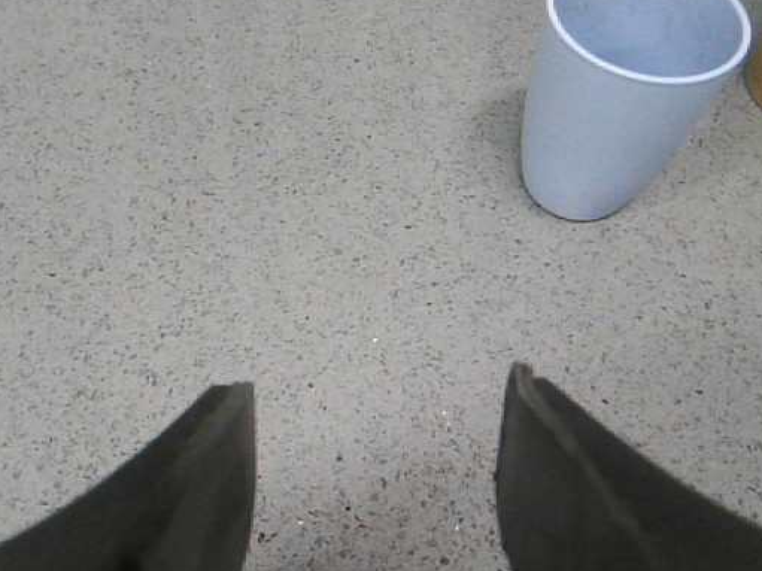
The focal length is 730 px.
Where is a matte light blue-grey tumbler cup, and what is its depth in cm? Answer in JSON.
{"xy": [646, 38], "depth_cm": 33.2}
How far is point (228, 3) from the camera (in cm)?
43.8
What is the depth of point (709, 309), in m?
0.337
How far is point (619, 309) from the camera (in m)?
0.334
